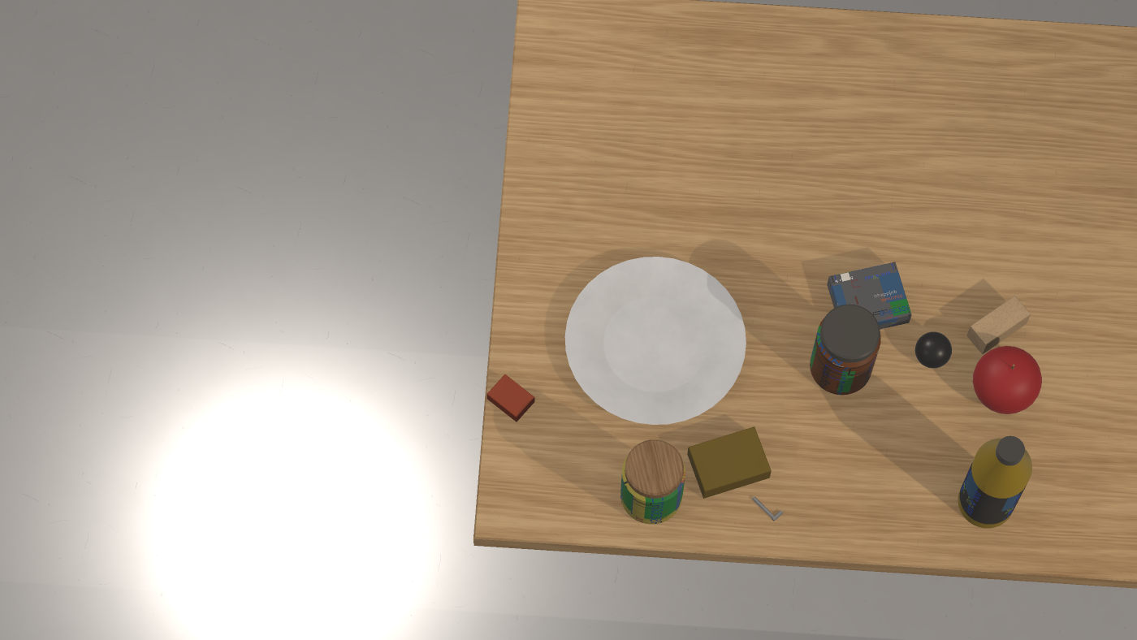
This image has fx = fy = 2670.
Give me the depth of the plate near (655, 340).
=> 3.13 m
What depth would a depth sensor at the camera report for the box near (873, 293)?
=> 3.13 m
Which is the more distant of the jar near (652, 482) and the surface at (425, 462)?
=> the surface at (425, 462)
Give the range difference of the surface at (492, 134) relative to the surface at (746, 464).
=> 1.04 m
Give the depth of the ball near (933, 350) relative to the camera.
=> 3.09 m
